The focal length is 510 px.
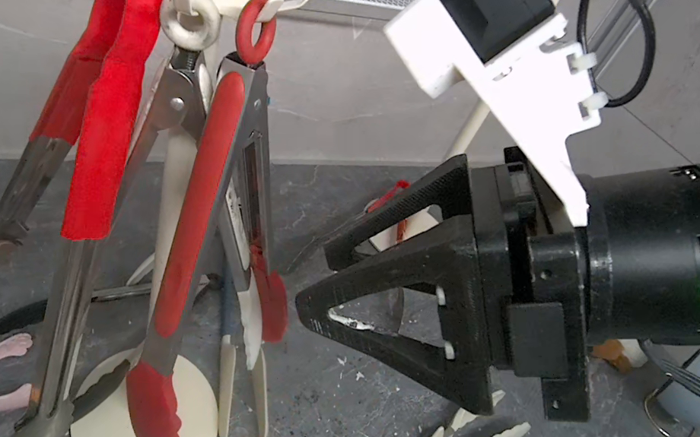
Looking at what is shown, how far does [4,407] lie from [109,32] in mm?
378

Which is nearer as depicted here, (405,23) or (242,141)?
(405,23)

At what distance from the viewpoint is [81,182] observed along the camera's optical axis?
0.210 m

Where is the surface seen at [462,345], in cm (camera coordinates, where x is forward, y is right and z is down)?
(20.2, 4.0, 4.4)

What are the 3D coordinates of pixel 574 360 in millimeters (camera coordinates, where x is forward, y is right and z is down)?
(190, 72, 45)

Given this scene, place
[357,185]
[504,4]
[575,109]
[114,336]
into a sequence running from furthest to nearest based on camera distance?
[357,185], [114,336], [575,109], [504,4]

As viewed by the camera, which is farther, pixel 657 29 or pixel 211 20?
pixel 657 29

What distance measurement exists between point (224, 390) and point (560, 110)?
0.410 metres

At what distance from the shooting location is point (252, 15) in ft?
0.626

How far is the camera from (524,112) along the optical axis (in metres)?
0.182

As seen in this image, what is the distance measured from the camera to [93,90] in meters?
0.195

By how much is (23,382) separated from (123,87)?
1.236 ft

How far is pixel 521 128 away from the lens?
0.181 metres

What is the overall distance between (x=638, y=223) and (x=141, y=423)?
0.752 ft

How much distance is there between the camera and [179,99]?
0.648ft

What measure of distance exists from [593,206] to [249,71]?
0.433 ft

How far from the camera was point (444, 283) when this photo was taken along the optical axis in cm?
19.9

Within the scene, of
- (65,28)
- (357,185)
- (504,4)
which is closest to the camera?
(504,4)

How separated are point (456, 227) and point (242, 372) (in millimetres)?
396

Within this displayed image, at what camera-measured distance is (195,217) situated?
0.706 ft

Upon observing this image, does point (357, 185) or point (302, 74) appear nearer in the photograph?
point (302, 74)

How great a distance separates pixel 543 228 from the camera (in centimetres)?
19.4

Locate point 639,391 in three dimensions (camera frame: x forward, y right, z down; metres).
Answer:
(0.755, 0.363, 0.211)
